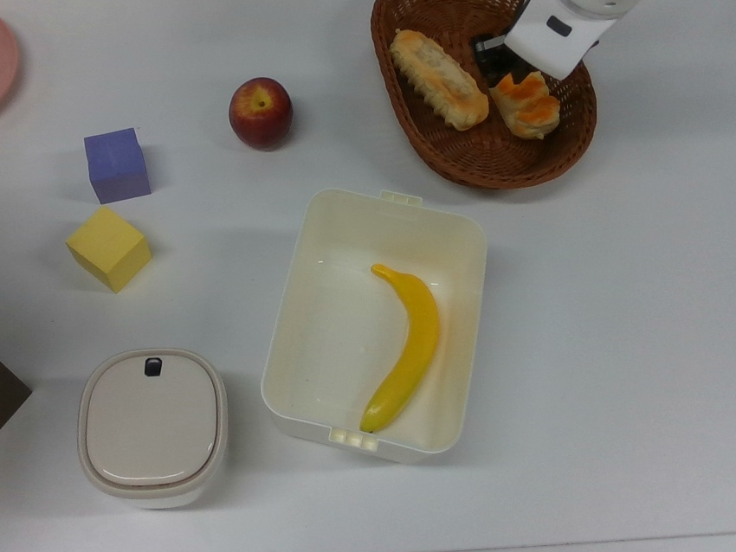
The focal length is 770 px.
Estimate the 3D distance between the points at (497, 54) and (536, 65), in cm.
16.7
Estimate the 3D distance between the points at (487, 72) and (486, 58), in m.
0.042
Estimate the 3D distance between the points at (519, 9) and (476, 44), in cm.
5.5
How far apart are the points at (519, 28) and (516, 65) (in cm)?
14.4
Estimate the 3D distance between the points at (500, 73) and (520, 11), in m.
0.103
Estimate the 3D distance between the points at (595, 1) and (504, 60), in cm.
18.2
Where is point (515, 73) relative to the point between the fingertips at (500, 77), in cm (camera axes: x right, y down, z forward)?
1.5, -0.4, -0.6
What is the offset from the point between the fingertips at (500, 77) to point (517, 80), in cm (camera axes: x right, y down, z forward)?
1.6, 0.5, -1.0
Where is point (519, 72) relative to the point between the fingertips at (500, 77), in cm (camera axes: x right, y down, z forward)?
1.6, -0.2, -1.6
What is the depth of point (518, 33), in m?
0.668
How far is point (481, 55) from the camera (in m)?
0.781
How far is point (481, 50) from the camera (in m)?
0.782
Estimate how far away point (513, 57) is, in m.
0.800
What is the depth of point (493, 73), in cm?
83.9
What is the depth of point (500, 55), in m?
0.822
